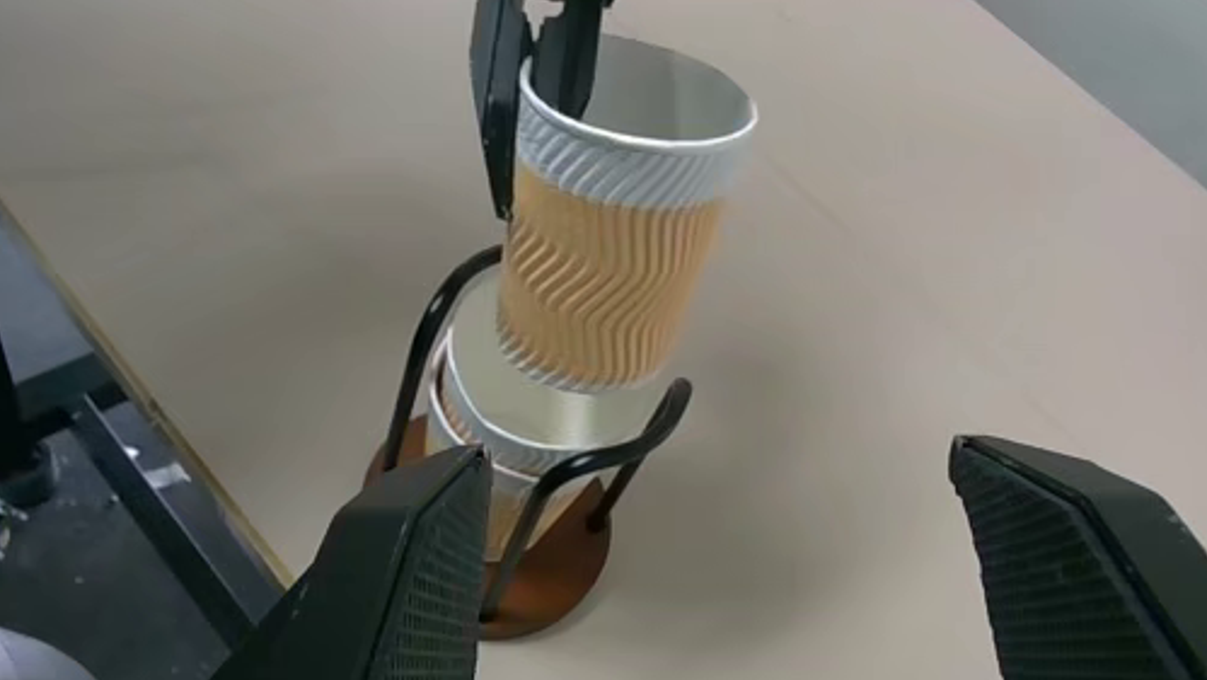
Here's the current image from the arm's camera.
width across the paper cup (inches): 2.2
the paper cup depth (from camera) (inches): 9.9
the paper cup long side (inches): 4.0
